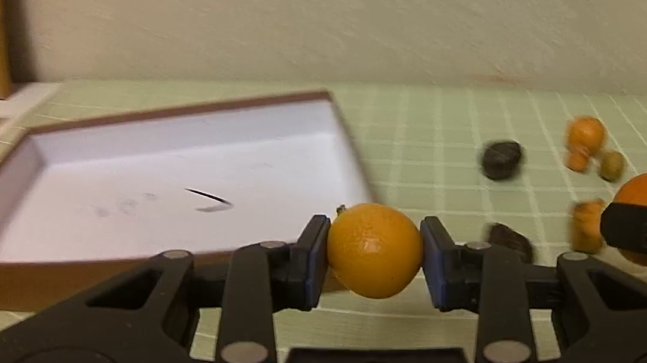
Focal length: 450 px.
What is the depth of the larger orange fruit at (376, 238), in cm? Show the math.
Physical span ~ 2.9 cm
Edge pixels: (363, 295), (385, 206)
Apparent span = sqrt((385 - 363)**2 + (295 - 206)**2) = 92 px
Distance = focal length * physical span / apparent span = 450 * 2.9 / 92 = 14.2 cm
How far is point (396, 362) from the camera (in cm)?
6.0
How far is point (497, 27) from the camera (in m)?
0.528
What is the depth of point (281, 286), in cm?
10.0
